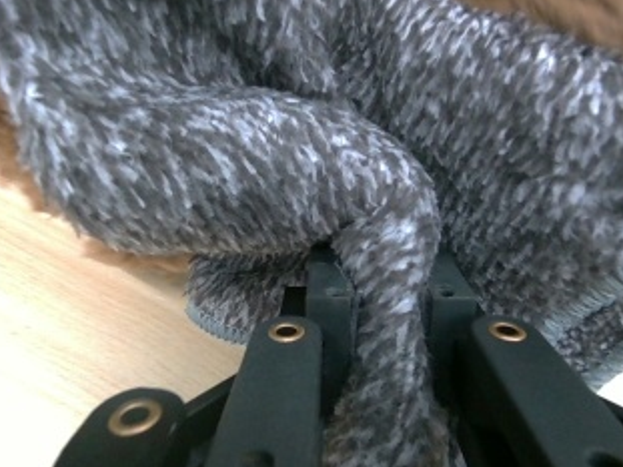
| viewer distance to the spot at pixel 53,295 | 14.5 cm |
| measured distance the spot at pixel 557,197 to the spot at pixel 53,295 | 14.9 cm |
| 3D distance between the spot at pixel 319,33 and the spot at pixel 465,369 | 7.4 cm |
